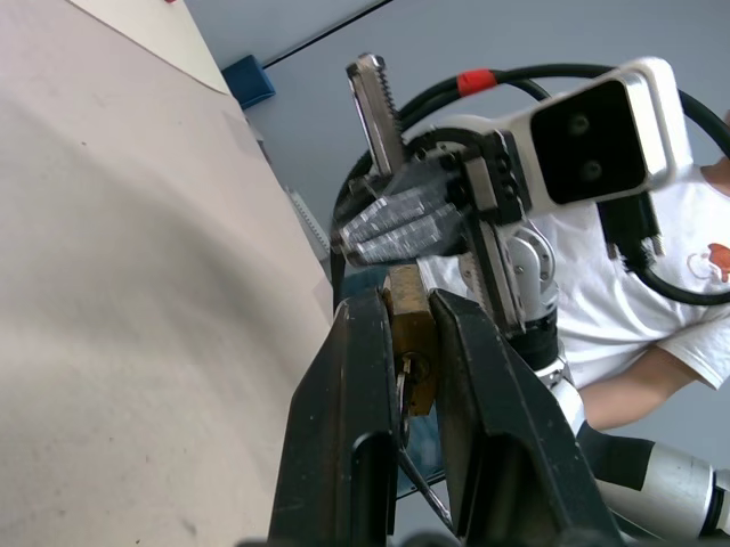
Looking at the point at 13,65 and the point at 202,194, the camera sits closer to the point at 13,65.
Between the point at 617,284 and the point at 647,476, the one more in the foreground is the point at 647,476.
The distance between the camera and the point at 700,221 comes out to 79.1 centimetres.
